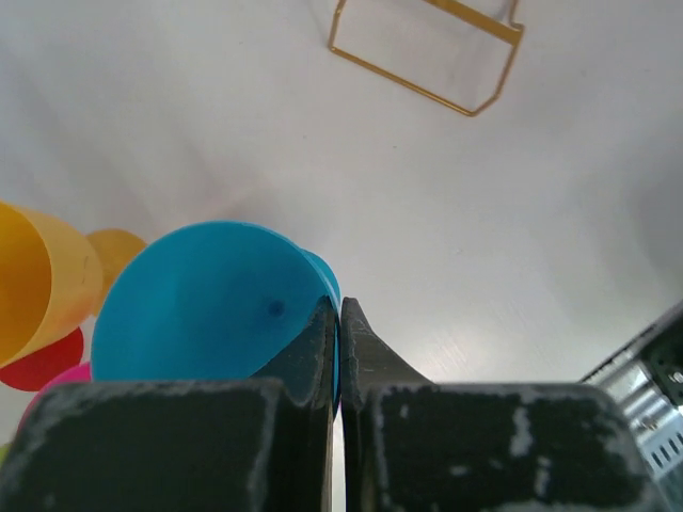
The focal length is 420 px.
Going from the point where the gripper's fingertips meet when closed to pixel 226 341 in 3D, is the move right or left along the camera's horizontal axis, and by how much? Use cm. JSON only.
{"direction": "left", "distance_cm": 4.6}

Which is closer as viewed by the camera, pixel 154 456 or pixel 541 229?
pixel 154 456

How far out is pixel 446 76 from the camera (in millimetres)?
392

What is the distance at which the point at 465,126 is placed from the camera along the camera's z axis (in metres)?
0.394

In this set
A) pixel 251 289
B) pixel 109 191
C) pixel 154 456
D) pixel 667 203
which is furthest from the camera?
pixel 667 203

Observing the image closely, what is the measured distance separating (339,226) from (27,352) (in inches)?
9.60

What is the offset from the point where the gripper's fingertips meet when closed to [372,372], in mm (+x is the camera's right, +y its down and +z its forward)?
(8, 4, -67)

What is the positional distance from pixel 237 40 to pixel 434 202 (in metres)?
0.230

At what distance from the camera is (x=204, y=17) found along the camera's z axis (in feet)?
1.190

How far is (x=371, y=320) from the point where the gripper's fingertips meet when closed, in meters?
0.237

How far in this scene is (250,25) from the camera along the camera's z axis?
368 millimetres

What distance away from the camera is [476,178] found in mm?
395

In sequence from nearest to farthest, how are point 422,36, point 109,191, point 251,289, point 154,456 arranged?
point 154,456, point 251,289, point 109,191, point 422,36

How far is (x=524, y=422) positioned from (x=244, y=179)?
0.359 metres

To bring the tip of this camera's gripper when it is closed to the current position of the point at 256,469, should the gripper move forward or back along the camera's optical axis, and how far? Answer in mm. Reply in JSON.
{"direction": "back", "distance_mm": 117}

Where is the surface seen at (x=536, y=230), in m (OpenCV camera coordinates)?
(0.187, -0.025, 0.403)

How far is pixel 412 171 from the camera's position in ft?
1.270

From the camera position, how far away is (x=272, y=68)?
37.0 centimetres

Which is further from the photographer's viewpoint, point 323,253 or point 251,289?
point 323,253

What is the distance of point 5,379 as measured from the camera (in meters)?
0.337

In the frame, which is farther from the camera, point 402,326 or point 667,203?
point 667,203

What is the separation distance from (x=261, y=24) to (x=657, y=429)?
553mm

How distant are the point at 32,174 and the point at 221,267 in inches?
11.38

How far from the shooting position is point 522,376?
0.401 meters

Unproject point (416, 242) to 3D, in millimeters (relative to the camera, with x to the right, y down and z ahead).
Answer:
(67, -13, 387)

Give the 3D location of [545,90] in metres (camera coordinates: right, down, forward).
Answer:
(0.198, -0.164, 0.406)

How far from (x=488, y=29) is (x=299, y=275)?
30.3 centimetres
